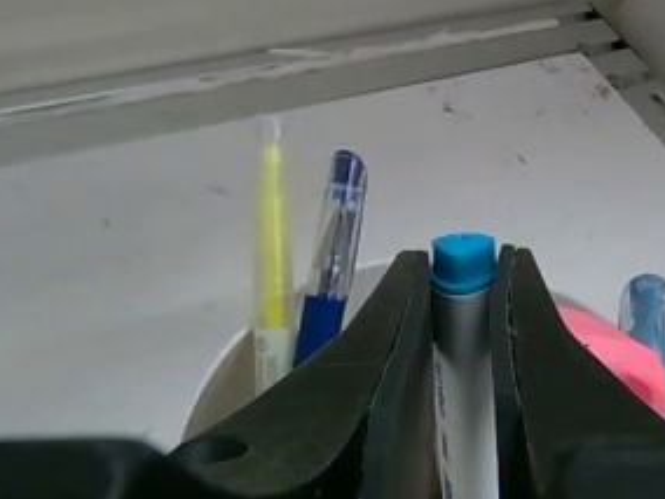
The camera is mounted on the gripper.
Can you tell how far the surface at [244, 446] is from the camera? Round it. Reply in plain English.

Around 3 inches.

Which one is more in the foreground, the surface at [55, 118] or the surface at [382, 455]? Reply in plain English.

The surface at [382, 455], it seems.

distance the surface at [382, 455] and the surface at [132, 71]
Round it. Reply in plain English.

Just about 15 inches.

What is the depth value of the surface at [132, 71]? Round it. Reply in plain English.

Approximately 17 inches.

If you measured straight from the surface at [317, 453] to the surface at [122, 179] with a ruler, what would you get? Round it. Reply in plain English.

It comes to 13 inches.

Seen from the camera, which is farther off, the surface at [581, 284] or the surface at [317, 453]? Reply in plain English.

My answer is the surface at [581, 284].

